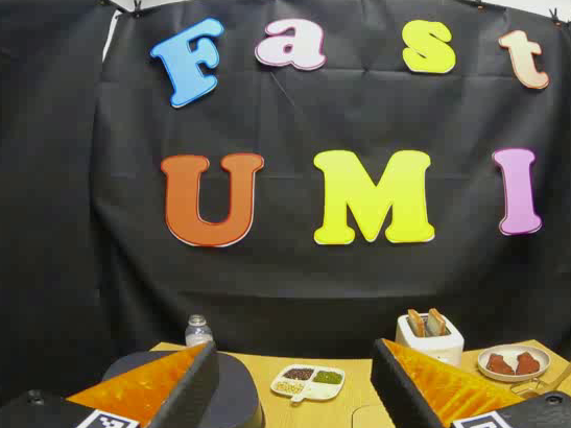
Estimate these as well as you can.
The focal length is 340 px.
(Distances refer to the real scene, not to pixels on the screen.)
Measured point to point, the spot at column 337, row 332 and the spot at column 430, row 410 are 87.1 centimeters apart.
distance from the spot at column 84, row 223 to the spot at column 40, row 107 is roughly 42.3 centimeters
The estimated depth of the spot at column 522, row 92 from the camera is 78.1 centimeters.
